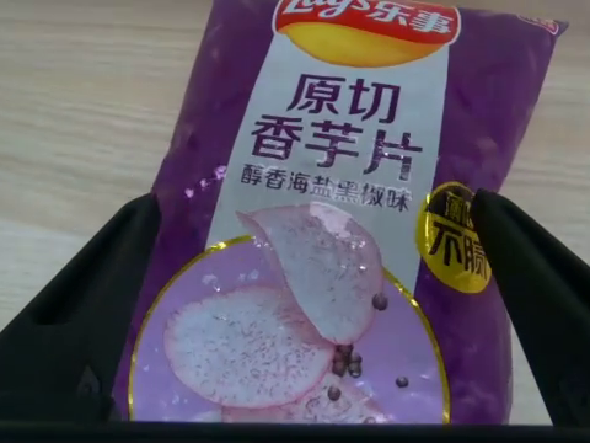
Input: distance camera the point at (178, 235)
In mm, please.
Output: about 131mm
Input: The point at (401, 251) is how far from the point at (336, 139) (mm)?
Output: about 42mm
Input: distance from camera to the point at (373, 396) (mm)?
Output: about 115mm
